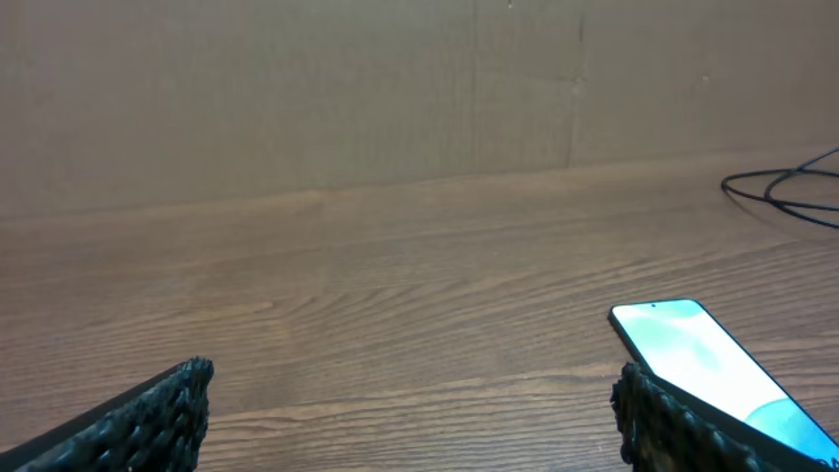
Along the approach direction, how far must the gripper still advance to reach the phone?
About 17.6 cm.

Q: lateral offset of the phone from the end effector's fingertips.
Probably 19.2 cm to the right.

